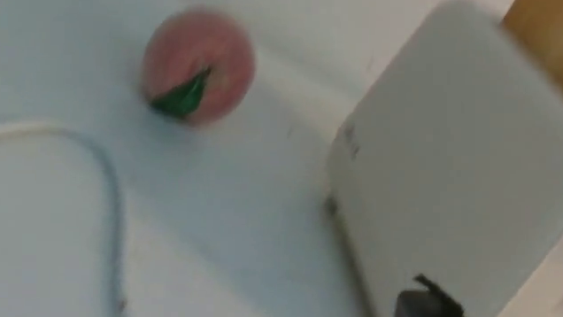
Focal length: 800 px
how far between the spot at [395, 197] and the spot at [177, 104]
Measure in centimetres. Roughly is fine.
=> 15 cm
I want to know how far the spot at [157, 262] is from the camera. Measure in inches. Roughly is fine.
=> 16 in
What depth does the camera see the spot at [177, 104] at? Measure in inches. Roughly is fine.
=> 20 in
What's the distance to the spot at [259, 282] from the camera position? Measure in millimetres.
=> 470 mm
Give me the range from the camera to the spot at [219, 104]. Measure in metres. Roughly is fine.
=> 0.51 m
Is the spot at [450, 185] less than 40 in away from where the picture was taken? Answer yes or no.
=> yes
